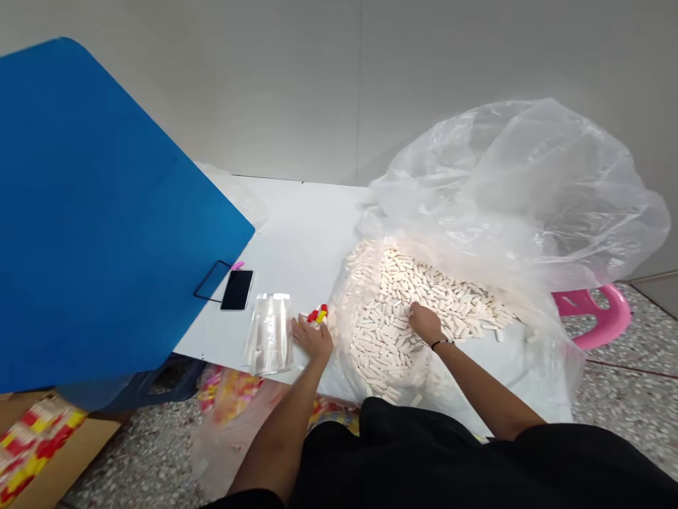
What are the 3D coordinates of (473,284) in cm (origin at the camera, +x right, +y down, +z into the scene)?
(40.1, 11.8, 67.4)

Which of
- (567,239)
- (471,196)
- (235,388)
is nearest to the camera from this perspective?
(567,239)

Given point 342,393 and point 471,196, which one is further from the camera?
point 471,196

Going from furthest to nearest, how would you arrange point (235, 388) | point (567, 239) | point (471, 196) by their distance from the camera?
1. point (235, 388)
2. point (471, 196)
3. point (567, 239)

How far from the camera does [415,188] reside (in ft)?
2.171

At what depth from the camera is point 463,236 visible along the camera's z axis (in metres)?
0.559

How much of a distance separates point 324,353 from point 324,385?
0.489 ft

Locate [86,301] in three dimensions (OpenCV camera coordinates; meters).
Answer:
(-0.702, 0.172, 0.597)

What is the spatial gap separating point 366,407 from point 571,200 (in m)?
0.726

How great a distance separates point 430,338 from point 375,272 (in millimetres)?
257

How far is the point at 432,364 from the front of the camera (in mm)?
562

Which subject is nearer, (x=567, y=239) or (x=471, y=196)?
(x=567, y=239)

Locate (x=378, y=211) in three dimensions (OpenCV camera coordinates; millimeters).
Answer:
(139, -198, 781)

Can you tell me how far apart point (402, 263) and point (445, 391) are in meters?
0.426

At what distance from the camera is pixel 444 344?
1.470ft

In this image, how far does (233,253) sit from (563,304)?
4.073ft

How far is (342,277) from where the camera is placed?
680mm

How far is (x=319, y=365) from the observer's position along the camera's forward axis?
0.466 meters

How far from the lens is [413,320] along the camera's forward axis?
1.780 ft

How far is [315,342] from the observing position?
0.524 meters

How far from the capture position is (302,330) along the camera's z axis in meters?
0.557

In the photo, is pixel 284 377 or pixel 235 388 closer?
pixel 284 377

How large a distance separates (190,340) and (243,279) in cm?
26.5
